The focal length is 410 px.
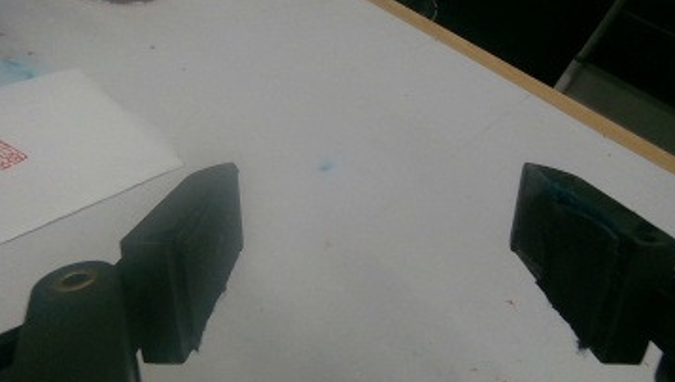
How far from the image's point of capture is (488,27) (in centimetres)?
173.8

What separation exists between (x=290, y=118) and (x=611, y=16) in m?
1.51

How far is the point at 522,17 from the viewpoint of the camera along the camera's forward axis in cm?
161.1

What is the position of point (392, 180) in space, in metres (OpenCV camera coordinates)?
(0.035, -0.007, 0.262)

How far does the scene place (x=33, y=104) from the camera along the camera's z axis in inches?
9.18

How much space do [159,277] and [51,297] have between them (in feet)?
0.05

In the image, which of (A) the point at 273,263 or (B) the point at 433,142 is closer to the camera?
(A) the point at 273,263

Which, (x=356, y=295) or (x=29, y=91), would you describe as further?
(x=29, y=91)

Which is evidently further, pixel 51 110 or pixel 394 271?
pixel 51 110

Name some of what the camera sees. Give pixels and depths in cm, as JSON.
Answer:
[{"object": "paper", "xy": [31, 165], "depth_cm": 20.4}]

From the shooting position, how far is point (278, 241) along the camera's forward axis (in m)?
0.21

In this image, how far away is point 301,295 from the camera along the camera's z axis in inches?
7.45

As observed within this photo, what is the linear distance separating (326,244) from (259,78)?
15.7 cm

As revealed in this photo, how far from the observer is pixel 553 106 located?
40.1cm

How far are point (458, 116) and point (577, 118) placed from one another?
6.51 inches

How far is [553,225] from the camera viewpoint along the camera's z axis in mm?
82

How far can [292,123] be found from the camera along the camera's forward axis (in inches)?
11.01

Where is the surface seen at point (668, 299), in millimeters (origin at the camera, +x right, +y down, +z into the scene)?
(53, 17, 65)
